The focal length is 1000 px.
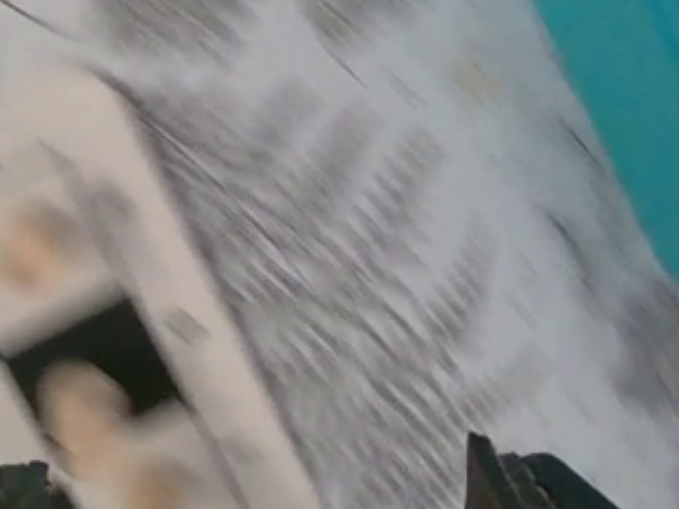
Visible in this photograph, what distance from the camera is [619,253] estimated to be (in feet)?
0.965

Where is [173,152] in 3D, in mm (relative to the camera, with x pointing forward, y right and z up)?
(250, -42, 26)

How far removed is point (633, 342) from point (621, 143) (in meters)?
0.062

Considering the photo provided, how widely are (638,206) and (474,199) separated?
0.159 ft

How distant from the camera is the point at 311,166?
0.261 meters

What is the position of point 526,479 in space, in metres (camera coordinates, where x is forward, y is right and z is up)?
(0.093, 0.016, -0.020)

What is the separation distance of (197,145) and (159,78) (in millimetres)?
19

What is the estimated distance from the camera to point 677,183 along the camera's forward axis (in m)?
0.261

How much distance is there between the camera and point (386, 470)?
0.285 meters

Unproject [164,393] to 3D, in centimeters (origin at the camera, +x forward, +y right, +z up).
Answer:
(26.0, -4.6, -3.5)

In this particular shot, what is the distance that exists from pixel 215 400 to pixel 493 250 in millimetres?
86

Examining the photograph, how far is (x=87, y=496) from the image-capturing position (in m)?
0.259

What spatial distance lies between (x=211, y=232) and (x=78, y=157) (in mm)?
39

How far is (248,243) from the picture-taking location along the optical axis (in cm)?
26.0

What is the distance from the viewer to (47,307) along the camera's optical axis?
0.808ft

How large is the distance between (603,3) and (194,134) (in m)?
0.104

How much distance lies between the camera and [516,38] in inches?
10.69

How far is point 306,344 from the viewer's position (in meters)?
0.271

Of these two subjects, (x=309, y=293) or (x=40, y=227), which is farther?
(x=309, y=293)

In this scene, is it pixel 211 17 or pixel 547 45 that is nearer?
pixel 211 17
